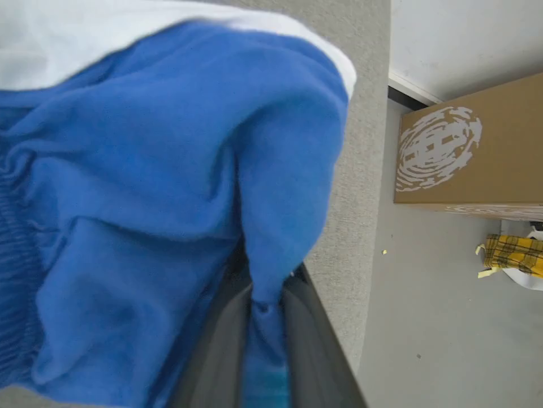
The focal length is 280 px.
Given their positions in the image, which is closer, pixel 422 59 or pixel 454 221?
pixel 422 59

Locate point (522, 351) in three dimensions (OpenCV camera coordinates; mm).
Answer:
(1029, 602, 1115)

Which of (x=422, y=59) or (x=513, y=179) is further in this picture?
(x=422, y=59)

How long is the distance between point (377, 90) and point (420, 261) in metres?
0.743

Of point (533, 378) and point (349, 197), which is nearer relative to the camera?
point (349, 197)

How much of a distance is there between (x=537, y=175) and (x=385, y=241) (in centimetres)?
35.8

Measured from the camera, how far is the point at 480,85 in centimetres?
65.6

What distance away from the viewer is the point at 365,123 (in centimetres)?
23.2

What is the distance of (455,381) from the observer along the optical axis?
36.63 inches

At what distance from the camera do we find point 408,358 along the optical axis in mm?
824

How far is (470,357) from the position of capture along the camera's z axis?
3.162 feet

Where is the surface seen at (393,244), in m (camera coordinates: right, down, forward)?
(0.340, 0.113, 0.788)

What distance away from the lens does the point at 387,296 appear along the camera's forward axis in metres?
0.780

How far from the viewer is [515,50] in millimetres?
522

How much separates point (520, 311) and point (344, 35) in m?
1.427

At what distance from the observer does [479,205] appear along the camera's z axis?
0.603 m

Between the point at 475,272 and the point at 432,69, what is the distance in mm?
731
